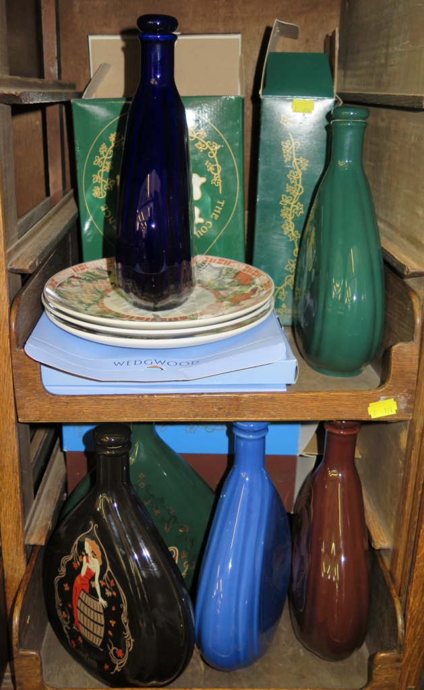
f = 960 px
Quick check: width of the green ceramic flask near (340, 261)?
8.2 cm
gripper aperture needed for the maroon ceramic flask near (332, 552)?
8.2 cm
What's the grasp width for the green cardboard box near (288, 164)?
7.0 cm
What is the depth value of the wooden shelf board near (225, 405)?
95.6 cm
